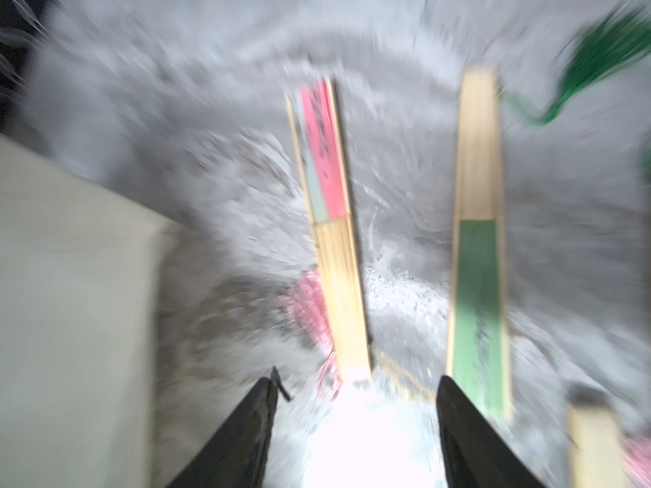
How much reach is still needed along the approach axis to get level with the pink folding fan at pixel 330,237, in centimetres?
Roughly 12.2cm.
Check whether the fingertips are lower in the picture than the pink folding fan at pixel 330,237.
Yes.
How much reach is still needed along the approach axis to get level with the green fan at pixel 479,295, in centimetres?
Roughly 7.8cm.
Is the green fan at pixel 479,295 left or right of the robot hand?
Right.
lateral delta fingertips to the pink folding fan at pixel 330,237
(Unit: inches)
Left 0.9in.
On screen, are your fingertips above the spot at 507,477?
Yes.
